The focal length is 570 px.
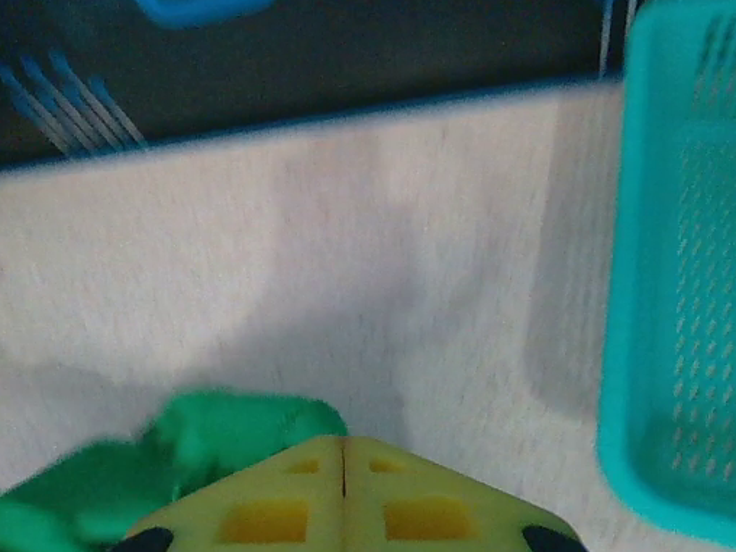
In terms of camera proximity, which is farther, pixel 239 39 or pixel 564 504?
pixel 239 39

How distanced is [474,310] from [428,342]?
4.4cm

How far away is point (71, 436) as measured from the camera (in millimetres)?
491

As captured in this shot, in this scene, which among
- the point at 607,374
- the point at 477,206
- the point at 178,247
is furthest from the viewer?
the point at 178,247

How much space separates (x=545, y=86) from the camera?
0.535 m

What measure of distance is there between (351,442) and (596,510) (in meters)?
0.334

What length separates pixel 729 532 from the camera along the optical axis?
10.01 inches

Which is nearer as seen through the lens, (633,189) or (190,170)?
(633,189)

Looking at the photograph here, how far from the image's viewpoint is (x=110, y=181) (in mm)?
637

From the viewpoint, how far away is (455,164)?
0.515 m

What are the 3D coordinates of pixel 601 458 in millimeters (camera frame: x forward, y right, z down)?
(281, 112, 88)

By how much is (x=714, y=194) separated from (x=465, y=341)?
21.7 cm

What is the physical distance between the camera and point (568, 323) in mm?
421

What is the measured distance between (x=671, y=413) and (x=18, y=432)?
0.539 meters

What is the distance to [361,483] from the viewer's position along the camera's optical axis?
0.243 ft

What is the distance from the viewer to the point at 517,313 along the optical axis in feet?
1.429

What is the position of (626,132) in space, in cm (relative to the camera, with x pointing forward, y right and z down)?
(36.0, 16.2, -9.0)

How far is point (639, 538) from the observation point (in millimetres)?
351

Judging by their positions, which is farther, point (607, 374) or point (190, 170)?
point (190, 170)

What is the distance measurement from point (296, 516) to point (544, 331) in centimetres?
37.9

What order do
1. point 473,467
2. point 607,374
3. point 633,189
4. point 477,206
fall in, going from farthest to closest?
point 477,206, point 473,467, point 633,189, point 607,374

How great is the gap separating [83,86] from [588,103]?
50.9 cm

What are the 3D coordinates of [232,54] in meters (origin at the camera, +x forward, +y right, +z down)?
(0.536, -0.132, -0.215)
